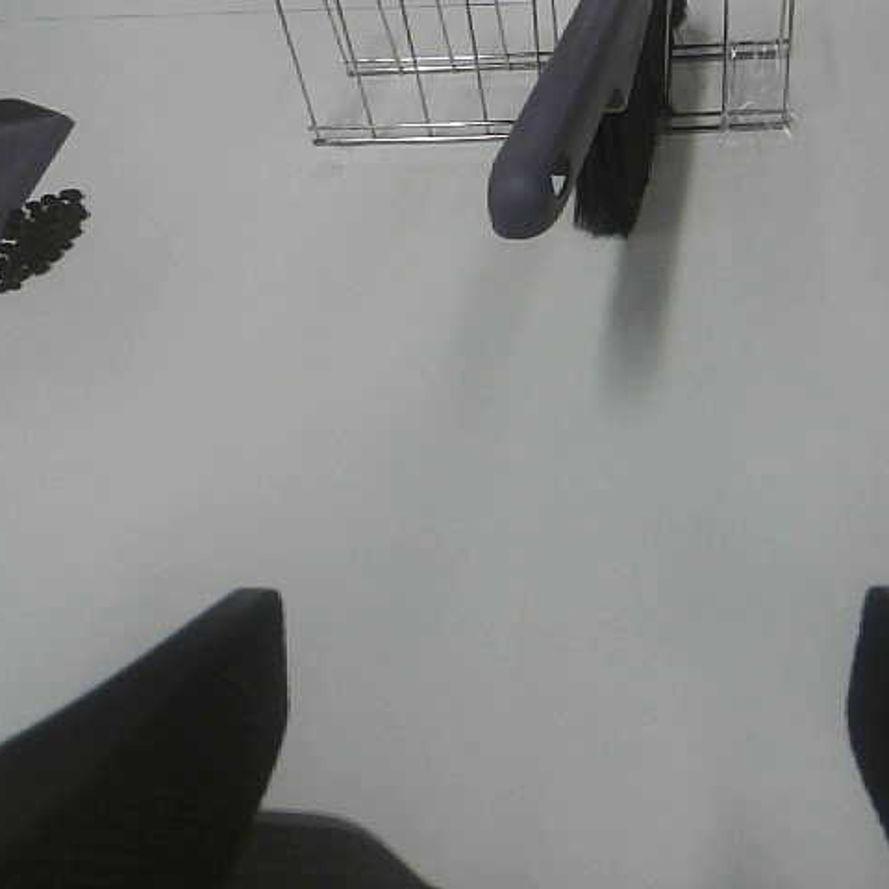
> up or down in the picture so the gripper points at the brush at 569,112
up
> What is the remaining forward travel for the fingers to reach the brush at 569,112 in meters? Just the number.
0.271
